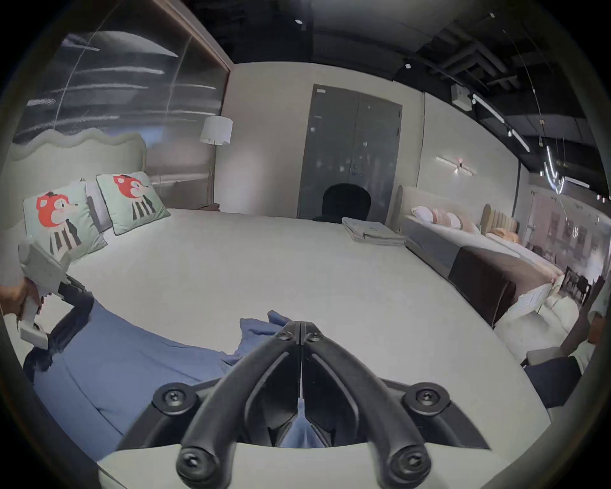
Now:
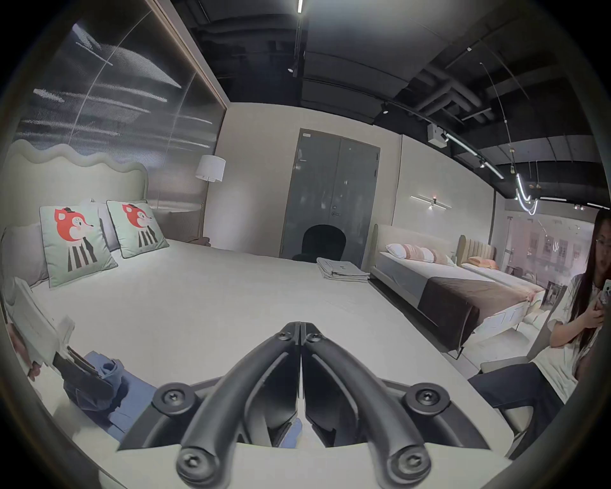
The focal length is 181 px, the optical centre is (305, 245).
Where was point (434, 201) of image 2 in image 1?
[460, 165]
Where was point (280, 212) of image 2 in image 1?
[296, 173]
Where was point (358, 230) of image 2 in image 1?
[379, 193]
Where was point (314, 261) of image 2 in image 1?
[339, 221]
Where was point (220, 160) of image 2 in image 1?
[226, 121]
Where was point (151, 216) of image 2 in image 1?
[148, 185]
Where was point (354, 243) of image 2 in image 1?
[377, 205]
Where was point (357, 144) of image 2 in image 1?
[377, 100]
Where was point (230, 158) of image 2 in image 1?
[238, 120]
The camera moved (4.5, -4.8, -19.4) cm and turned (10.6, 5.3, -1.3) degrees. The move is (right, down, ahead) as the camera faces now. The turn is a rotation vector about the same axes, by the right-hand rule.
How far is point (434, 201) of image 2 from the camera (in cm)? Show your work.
Same point in image 1: (460, 165)
Lens distortion: too large to triangulate
Depth ≈ 298.5 cm
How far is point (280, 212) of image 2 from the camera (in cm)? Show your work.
Same point in image 1: (296, 173)
Lens distortion: small
Corrected for the turn = (296, 173) rotated by (-10.6, -5.3, 1.3) degrees = (281, 209)
Parallax in y = 209 - 212 = -3 px, too small to triangulate
Depth ≈ 284.8 cm
